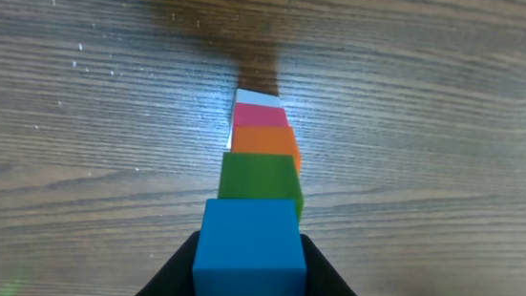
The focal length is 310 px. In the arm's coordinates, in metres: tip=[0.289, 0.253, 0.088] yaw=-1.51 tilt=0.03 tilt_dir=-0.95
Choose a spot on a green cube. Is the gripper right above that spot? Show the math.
Green cube: pixel (259, 178)
Where the gripper would land: (253, 249)
Offset right in the picture ~ 0.002 m
Offset up in the picture ~ 0.019 m
Picture right, in the arm's axes = (cos(yaw), sin(yaw)) = (cos(-1.51), sin(-1.51)) = (0.061, -0.998)
Picture up, in the arm's axes = (-sin(yaw), cos(yaw)) = (0.998, 0.061)
Move = offset right * picture right + offset up * picture up = 0.002 * (0.061, -0.998) + 0.019 * (0.998, 0.061) = (0.019, -0.001) m
Target = tip + move = (0.289, 0.253) + (0.019, -0.001) = (0.308, 0.252) m
Distance to move = sqrt(0.019**2 + (-0.001)**2) = 0.019 m
Lined up (within 0.02 m)? 0.019 < 0.02, so yes
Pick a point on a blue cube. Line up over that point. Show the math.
Blue cube: pixel (248, 241)
Where the gripper would land: (253, 249)
Offset right in the picture ~ -0.002 m
Offset up in the picture ~ 0.017 m
Picture right, in the arm's axes = (cos(yaw), sin(yaw)) = (cos(-1.51), sin(-1.51)) = (0.061, -0.998)
Picture up, in the arm's axes = (-sin(yaw), cos(yaw)) = (0.998, 0.061)
Move = offset right * picture right + offset up * picture up = -0.002 * (0.061, -0.998) + 0.017 * (0.998, 0.061) = (0.017, 0.003) m
Target = tip + move = (0.289, 0.253) + (0.017, 0.003) = (0.306, 0.256) m
Distance to move = sqrt(0.017**2 + 0.003**2) = 0.017 m
Lined up before the move (within 0.02 m)? 0.017 < 0.02, so yes
